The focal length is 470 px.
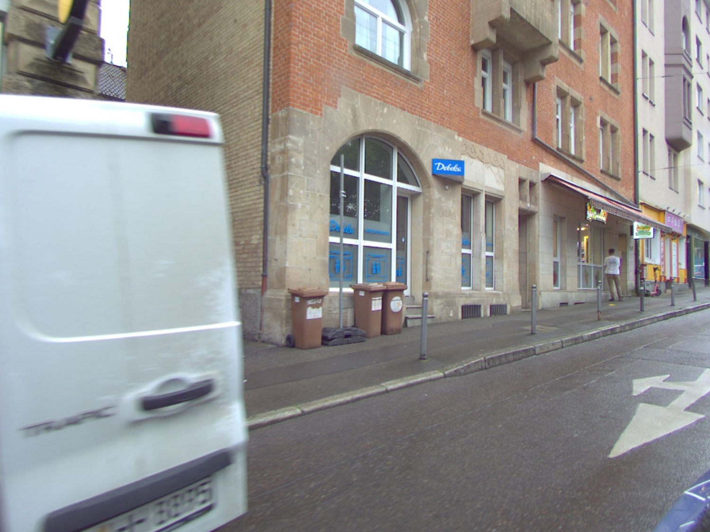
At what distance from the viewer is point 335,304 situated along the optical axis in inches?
324

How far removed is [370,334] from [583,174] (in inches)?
469

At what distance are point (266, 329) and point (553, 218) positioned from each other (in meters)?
10.6

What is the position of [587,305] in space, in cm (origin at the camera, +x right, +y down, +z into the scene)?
(690, 114, 1467)

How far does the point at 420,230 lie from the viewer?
10.6 meters

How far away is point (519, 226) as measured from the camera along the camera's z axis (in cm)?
1328

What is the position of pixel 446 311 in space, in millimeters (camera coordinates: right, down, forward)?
(1982, 958, 10573)

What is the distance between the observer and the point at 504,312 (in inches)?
498

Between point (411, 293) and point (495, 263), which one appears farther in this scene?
point (495, 263)

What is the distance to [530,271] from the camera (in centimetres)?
1429

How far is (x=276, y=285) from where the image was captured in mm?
7742

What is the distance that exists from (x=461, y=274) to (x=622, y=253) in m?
11.3

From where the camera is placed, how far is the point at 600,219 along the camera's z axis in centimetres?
1763

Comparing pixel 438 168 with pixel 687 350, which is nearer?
pixel 687 350

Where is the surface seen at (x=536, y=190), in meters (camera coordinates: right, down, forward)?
(5.28, -2.12, 14.23)

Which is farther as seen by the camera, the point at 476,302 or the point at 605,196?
the point at 605,196

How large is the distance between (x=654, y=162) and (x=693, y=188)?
5.87 metres

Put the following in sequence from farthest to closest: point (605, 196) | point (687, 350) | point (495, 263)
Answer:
point (605, 196), point (495, 263), point (687, 350)

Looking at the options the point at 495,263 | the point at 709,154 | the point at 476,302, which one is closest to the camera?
the point at 476,302

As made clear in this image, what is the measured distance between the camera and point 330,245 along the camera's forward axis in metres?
8.66

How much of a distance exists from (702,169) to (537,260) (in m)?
20.6

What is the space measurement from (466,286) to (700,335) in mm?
4806

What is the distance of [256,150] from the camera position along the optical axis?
830 centimetres
